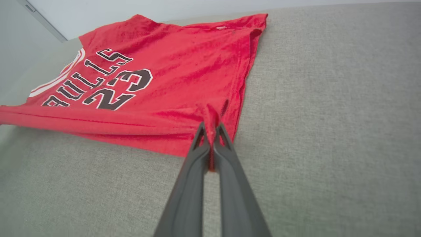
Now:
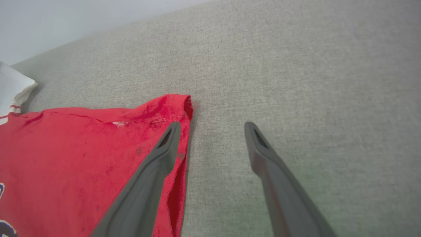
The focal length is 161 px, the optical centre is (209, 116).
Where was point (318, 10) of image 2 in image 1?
[377, 23]
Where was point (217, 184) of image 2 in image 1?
[294, 118]
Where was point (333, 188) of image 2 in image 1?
[385, 131]
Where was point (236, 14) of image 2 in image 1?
[308, 17]
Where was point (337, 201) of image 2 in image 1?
[389, 139]
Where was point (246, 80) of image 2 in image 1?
[318, 58]
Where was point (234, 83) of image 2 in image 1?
[308, 59]
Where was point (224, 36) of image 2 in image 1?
[298, 30]
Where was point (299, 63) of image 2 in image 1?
[361, 54]
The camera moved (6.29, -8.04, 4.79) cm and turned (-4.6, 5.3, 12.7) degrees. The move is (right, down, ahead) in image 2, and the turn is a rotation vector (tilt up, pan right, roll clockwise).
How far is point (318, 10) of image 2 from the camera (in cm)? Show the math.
Match in image 1: (377, 23)
Lens distortion: too large to triangulate
Depth ≈ 18.1 cm
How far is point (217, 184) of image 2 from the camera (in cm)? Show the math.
Match in image 1: (294, 118)
Lens distortion: small
Without the rotation = (294, 118) rotated by (4.6, -5.3, -12.7) degrees = (273, 89)
Disparity in y = 89 - 184 = -95 px
Pixels from centre = 89 - 116 = -27 px
Depth = (focal length × move down - pixels from centre × move ahead) / disparity = (161 × (-8.04) - (-27) × 4.79) / (-95) = (-1294.44 - (-129.33)) / (-95) = -1165.11 / (-95) = 12.3 cm
